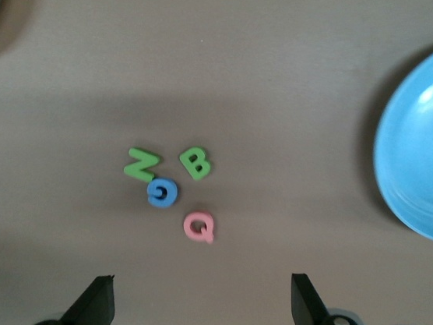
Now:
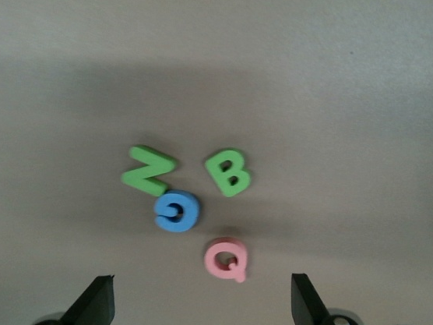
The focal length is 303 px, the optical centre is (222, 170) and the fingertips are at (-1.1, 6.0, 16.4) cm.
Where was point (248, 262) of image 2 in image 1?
[214, 227]
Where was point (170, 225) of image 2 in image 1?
[158, 202]
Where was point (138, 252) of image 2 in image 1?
[136, 224]
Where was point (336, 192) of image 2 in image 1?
[270, 173]
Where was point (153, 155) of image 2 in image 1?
[144, 153]
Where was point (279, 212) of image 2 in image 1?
[232, 189]
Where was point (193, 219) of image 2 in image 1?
[174, 197]
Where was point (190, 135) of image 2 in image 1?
[168, 139]
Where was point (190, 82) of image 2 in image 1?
[167, 104]
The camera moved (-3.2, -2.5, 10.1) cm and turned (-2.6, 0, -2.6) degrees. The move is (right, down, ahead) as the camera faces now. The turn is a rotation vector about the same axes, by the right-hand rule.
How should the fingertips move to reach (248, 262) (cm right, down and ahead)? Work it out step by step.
Match in image 1: (214, 227)
Lens distortion: small
With the camera's turn undone = (214, 227) rotated by (2.6, 0, 2.6) degrees = (212, 212)
Disparity in y = 212 - 262 = -50 px
Pixels from centre = 212 - 170 = 42 px
Depth = (focal length * move down - pixels from centre * move ahead) / disparity = (303 * (-2.5) - 42 * 10.1) / (-50) = (-757.5 - 424.2) / (-50) = -1181.7 / (-50) = 23.6 cm
Right of the camera = (x - centre x) * depth / focal length = (248 - 222) * 23.6 / 303 = 2.0 cm
Down from the camera = (y - centre y) * depth / focal length = (262 - 170) * 23.6 / 303 = 7.2 cm
Offset = (right, down, depth) - fingertips = (2.0, 7.2, 23.6) - (-1.1, 6.0, 16.4) = (3.1, 1.2, 7.2) cm
Between the fingers? no
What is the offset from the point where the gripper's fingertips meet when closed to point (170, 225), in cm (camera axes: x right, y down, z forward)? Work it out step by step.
Match in image 1: (158, 202)
Lens distortion: small
With the camera's turn undone = (158, 202) rotated by (2.6, 0, 2.6) degrees = (157, 185)
Disparity in y = 185 - 225 = -40 px
Pixels from centre = 185 - 170 = 15 px
Depth = (focal length * move down - pixels from centre * move ahead) / disparity = (303 * (-2.5) - 15 * 10.1) / (-40) = (-757.5 - 151.5) / (-40) = -909 / (-40) = 22.7 cm
Right of the camera = (x - centre x) * depth / focal length = (170 - 222) * 22.7 / 303 = -3.9 cm
Down from the camera = (y - centre y) * depth / focal length = (225 - 170) * 22.7 / 303 = 4.1 cm
Offset = (right, down, depth) - fingertips = (-3.9, 4.1, 22.7) - (-1.1, 6.0, 16.4) = (-2.8, -1.9, 6.3) cm
Between the fingers? no
